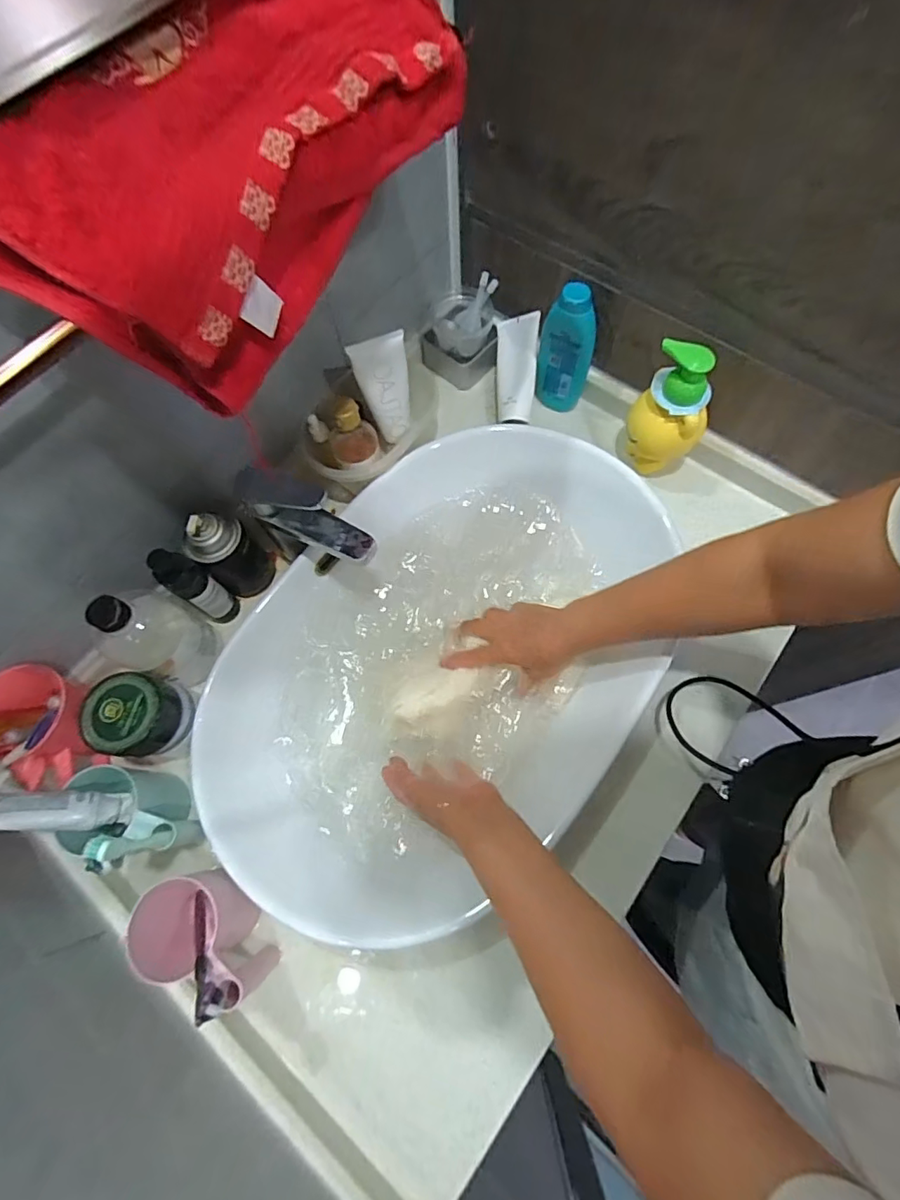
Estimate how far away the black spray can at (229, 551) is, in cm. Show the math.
Opposite edges: (188, 517), (268, 587)
Real span parallel to the image plane ≈ 11.8 cm
Span in the image = √((268 − 188)² + (587 − 517)²) = 106 px
Focal length ≈ 520 px
Distance = focal length × real span / span in the image = 520 × 11.8 / 106 = 57.9 cm
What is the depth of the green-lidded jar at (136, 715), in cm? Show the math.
Opposite edges: (78, 715), (195, 715)
Real span parallel to the image plane ≈ 11.6 cm
Span in the image = 195 − 78 = 117 px
Distance = focal length × real span / span in the image = 520 × 11.6 / 117 = 51.6 cm
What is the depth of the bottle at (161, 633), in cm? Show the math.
Opposite edges: (84, 613), (220, 651)
Real span parallel to the image plane ≈ 14.2 cm
Span in the image = √((220 − 84)² + (651 − 613)²) = 141 px
Distance = focal length × real span / span in the image = 520 × 14.2 / 141 = 52.4 cm
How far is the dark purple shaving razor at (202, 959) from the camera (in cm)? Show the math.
Opposite edges: (201, 893), (201, 1026)
Real span parallel to the image plane ≈ 10.5 cm
Span in the image = 1026 − 893 = 133 px
Distance = focal length × real span / span in the image = 520 × 10.5 / 133 = 41.1 cm
